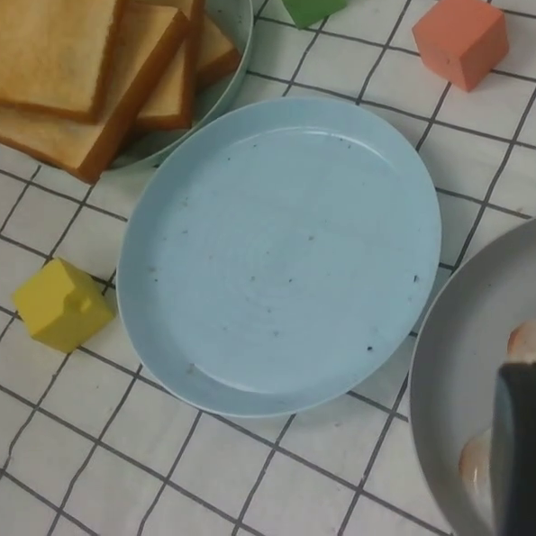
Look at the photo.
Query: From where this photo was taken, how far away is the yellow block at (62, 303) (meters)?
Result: About 0.455 m
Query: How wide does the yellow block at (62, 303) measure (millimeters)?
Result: About 51 mm
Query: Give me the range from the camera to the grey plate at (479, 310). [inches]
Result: About 16.0 in
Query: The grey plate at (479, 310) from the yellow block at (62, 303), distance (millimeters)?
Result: About 227 mm
